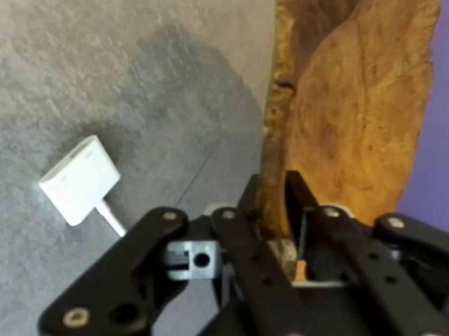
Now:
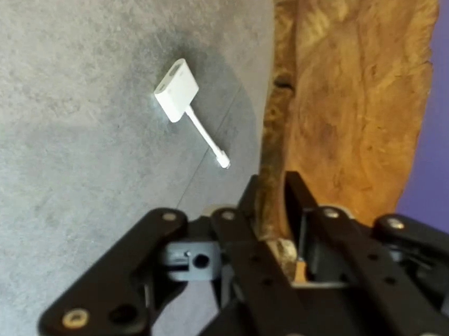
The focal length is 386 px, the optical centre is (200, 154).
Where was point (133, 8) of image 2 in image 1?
[10, 59]
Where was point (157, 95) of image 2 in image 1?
[43, 185]
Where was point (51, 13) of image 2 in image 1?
out of view
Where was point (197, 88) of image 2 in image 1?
[117, 174]
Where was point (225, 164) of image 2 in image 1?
hidden
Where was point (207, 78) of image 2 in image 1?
[140, 164]
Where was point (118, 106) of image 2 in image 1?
out of view
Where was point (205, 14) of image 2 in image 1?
[140, 83]
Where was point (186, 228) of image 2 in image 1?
on the gripper
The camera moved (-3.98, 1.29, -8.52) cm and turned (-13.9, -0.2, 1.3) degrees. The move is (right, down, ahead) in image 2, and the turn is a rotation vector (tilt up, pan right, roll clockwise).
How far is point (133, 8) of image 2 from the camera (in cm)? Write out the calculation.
Same point in image 1: (10, 59)
Lens distortion: small
Corrected for the turn = (10, 59) rotated by (13.9, 0.2, -1.3) degrees = (-10, -44)
Shift in x = -10 − 133 = -143 px
Pixels from centre = -10 − 200 = -210 px
Depth = (focal length × move right − pixels from centre × move ahead) / shift = (386 × (-3.98) − (-210) × (-8.52)) / (-143) = (-1536.28 − 1789.2) / (-143) = -3325.48 / (-143) = 23.3 cm
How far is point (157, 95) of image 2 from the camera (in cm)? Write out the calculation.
Same point in image 1: (43, 185)
Lens distortion: small
Corrected for the turn = (43, 185) rotated by (13.9, 0.2, -1.3) degrees = (43, 94)
Shift in x = 43 − 157 = -114 px
Pixels from centre = 43 − 200 = -157 px
Depth = (focal length × move right − pixels from centre × move ahead) / shift = (386 × (-3.98) − (-157) × (-8.52)) / (-114) = (-1536.28 − 1337.64) / (-114) = -2873.92 / (-114) = 25.2 cm
